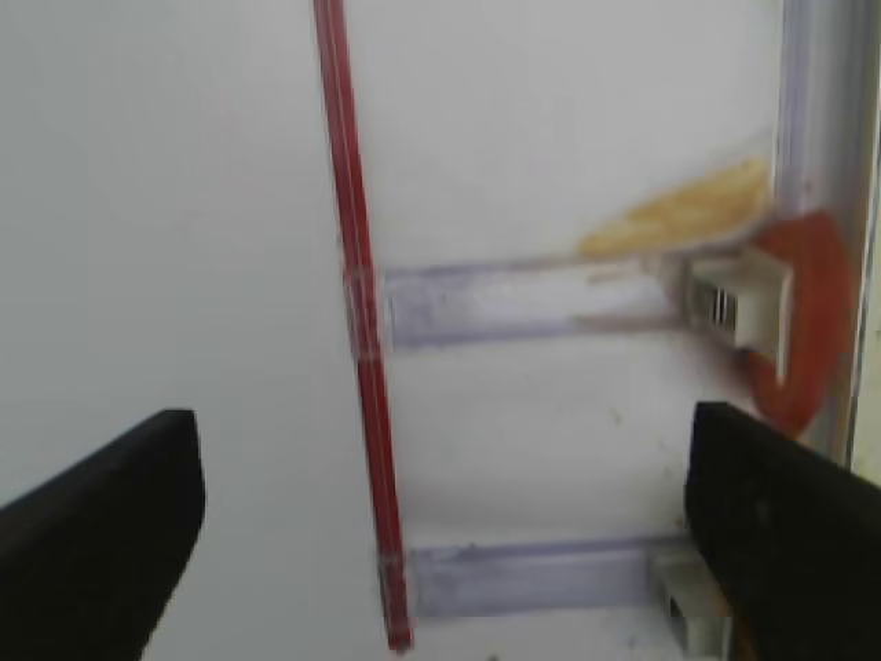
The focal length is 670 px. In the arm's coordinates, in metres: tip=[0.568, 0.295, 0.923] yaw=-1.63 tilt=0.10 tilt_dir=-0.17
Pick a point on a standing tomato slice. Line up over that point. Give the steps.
Standing tomato slice: at (805, 318)
Going straight down, the gripper lands at: (436, 265)
Error right in the picture: about 0.121 m
Error up in the picture: about -0.007 m
Picture right, in the arm's axes = (cos(yaw), sin(yaw)) = (cos(-1.63), sin(-1.63)) = (-0.059, -0.998)
Picture up, in the arm's axes = (-sin(yaw), cos(yaw)) = (0.998, -0.059)
Move = error right * picture right + error up * picture up = 0.121 * (-0.059, -0.998) + (-0.007) * (0.998, -0.059) = (-0.014, -0.120) m
Goal = tip + move = (0.568, 0.295) + (-0.014, -0.120) = (0.554, 0.175) m
Length of the move = sqrt((-0.014)^2 + (-0.120)^2) = 0.121 m
Lined up before the move (within 0.02 m)? 0.121 >= 0.02, so no
